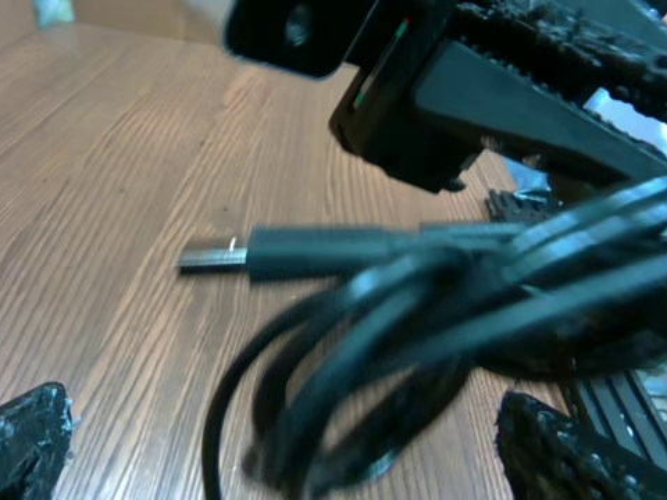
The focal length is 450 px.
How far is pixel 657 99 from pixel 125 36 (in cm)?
91.5

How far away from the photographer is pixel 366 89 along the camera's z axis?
5.48 inches

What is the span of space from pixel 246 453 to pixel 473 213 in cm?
39.6

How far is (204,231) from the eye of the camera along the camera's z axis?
1.463 feet

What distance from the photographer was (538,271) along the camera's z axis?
0.09 metres

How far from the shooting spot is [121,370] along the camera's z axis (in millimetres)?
316

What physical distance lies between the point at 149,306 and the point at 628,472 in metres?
0.36

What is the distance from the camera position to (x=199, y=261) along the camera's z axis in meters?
0.41

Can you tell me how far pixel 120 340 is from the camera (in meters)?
0.33

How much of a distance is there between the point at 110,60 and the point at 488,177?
2.040 ft

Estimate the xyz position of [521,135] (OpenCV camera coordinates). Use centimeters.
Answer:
(4.3, -2.7, 10.9)

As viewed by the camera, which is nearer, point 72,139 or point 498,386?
point 498,386

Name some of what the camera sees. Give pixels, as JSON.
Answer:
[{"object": "silver-tipped plug", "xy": [214, 254]}]

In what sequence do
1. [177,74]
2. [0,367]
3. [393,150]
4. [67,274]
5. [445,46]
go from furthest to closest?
[177,74], [67,274], [0,367], [393,150], [445,46]

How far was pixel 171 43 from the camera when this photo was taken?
81.1 cm

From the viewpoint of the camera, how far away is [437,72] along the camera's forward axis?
0.12 meters

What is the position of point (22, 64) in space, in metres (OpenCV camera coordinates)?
(-0.477, -0.286, 0.649)

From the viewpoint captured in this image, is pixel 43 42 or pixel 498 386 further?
pixel 43 42
